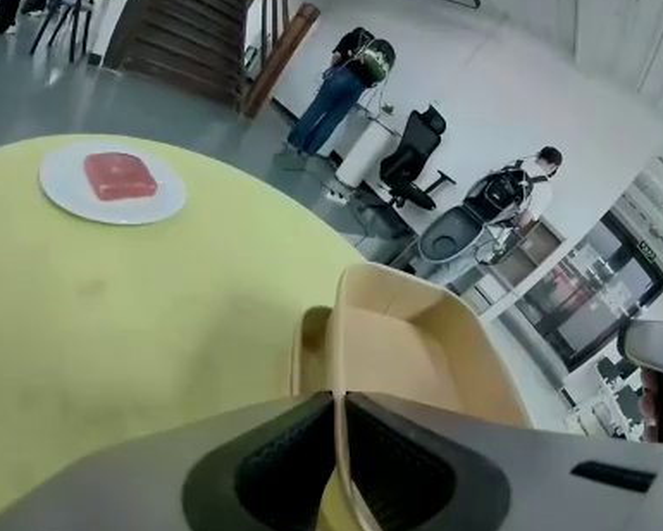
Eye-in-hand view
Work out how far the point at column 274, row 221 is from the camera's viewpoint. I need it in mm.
The point at column 274, row 221 sits about 363 mm away.
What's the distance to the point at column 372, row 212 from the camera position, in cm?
245.3 cm from the camera.
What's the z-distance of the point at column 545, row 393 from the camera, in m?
2.614 m or so.
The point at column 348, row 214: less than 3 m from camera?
yes
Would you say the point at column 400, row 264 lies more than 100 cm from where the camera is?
yes
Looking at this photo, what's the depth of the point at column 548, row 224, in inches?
About 67.9 in.
